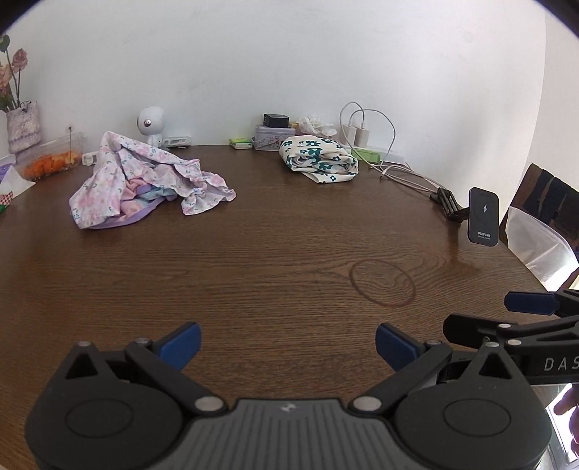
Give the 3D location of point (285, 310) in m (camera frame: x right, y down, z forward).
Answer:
(-0.003, 0.043, 0.237)

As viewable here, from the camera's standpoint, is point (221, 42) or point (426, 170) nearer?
point (221, 42)

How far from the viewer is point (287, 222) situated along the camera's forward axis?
366 millimetres

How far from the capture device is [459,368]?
7.6 centimetres

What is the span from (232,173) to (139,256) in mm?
295

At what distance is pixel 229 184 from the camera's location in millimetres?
464

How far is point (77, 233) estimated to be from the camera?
0.30m

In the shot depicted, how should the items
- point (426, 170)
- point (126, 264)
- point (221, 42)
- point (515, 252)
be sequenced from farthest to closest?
point (426, 170) > point (515, 252) > point (221, 42) > point (126, 264)

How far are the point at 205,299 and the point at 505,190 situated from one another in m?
1.34

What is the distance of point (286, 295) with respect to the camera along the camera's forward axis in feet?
0.83

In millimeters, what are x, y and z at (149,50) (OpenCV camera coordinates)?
(-389, -594, 498)

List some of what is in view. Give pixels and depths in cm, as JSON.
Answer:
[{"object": "brown tabletop", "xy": [290, 235], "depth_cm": 34.0}, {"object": "folded green-flowered cloth", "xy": [320, 159], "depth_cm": 53.2}, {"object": "crumpled pink floral garment", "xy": [147, 178], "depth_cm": 36.6}]

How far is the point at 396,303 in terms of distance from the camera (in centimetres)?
25.8

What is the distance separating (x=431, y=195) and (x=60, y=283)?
0.68 metres

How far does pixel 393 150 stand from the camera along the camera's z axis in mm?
786

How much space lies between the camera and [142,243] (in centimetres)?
29.6

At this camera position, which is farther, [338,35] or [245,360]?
[338,35]

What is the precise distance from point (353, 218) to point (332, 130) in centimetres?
42.8
